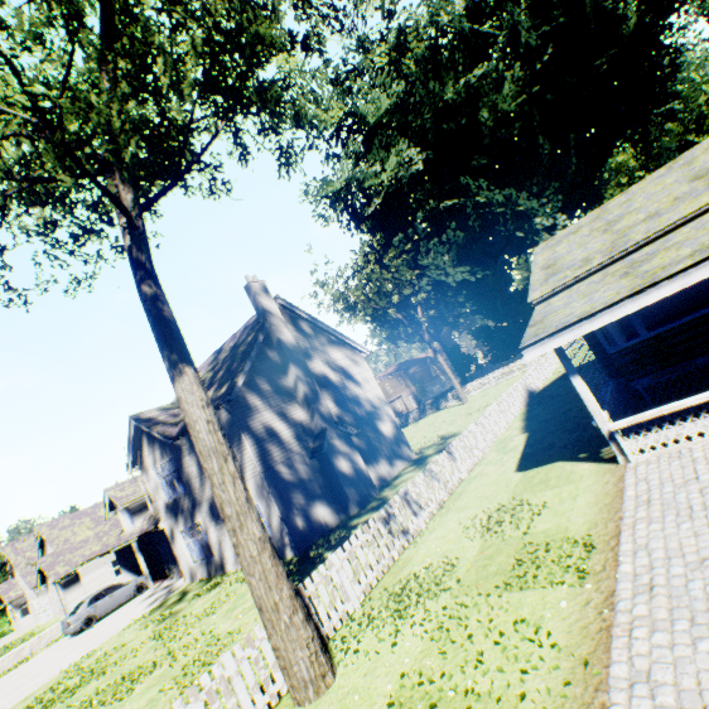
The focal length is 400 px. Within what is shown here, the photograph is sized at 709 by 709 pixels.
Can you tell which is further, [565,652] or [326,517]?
[326,517]

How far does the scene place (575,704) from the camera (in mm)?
4501

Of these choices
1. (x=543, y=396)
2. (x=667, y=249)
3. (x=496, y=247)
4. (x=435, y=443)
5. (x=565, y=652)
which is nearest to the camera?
(x=565, y=652)

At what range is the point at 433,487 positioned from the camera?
1316 cm

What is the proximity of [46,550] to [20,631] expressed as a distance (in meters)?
13.8

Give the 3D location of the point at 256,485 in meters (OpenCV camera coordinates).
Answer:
(-4.14, 5.46, 16.91)

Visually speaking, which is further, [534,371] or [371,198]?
[371,198]

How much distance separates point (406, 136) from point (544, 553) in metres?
39.5

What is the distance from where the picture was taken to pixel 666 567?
5795mm

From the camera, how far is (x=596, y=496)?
8742 millimetres

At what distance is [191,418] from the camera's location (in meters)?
7.73

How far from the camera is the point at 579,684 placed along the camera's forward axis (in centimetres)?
471

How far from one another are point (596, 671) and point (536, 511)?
16.1 ft

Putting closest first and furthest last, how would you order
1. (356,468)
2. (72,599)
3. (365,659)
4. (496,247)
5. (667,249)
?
(365,659) → (667,249) → (356,468) → (72,599) → (496,247)

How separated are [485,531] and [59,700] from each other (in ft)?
49.7

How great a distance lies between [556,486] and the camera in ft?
33.6

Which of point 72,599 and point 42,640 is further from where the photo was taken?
point 72,599

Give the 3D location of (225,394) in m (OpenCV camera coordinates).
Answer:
(-5.49, 1.66, 16.94)

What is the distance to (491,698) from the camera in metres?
5.12

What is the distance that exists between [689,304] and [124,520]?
34.5 m

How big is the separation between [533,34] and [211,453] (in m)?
39.2

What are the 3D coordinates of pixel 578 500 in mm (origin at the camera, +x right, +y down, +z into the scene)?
(4882, 3180, 8973)

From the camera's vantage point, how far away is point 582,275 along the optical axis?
12.2 metres
